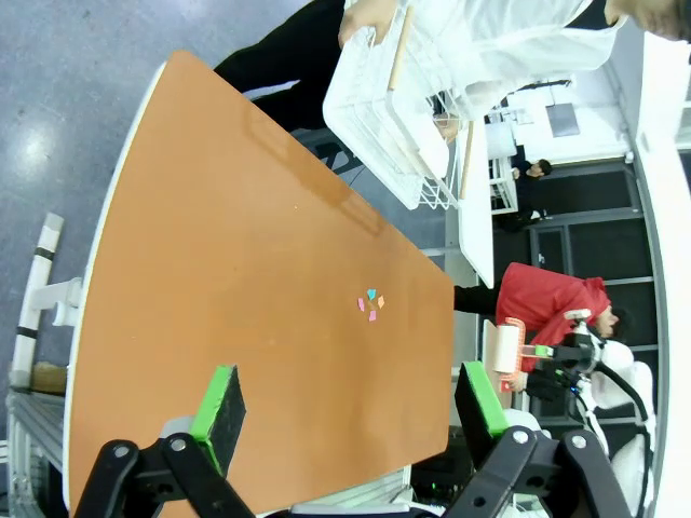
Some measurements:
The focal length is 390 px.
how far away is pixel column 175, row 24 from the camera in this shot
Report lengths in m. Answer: 1.390 metres
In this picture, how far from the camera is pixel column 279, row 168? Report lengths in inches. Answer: 23.6 inches
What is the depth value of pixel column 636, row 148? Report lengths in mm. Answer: 3567 millimetres
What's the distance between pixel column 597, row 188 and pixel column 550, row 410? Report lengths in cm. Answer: 272.1 centimetres
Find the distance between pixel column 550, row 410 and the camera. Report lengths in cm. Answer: 352.0 centimetres
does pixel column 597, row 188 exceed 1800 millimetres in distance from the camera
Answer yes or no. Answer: yes
